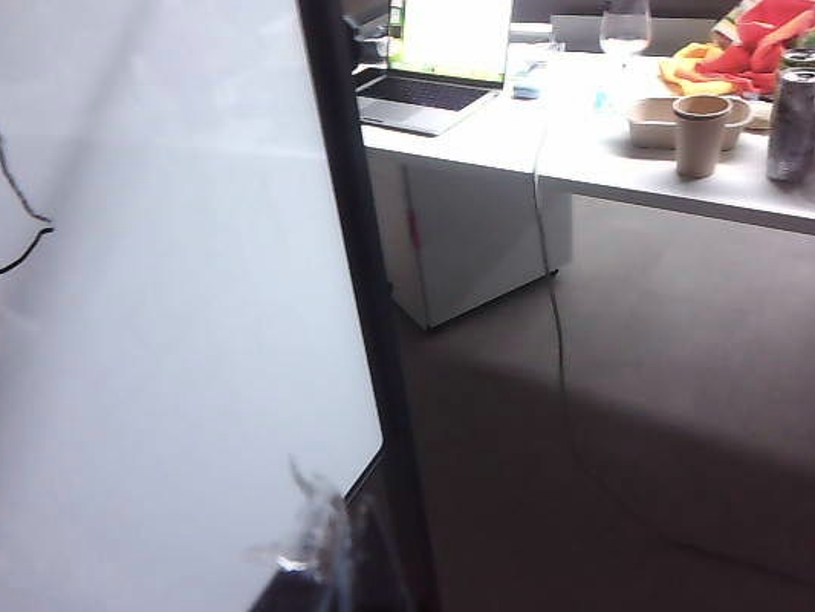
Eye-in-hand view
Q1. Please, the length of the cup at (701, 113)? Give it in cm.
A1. About 11.5 cm

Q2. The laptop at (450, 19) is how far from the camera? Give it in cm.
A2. About 142.8 cm

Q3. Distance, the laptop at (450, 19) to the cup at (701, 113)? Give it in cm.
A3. About 64.3 cm

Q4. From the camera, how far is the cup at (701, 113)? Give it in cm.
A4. About 94.7 cm

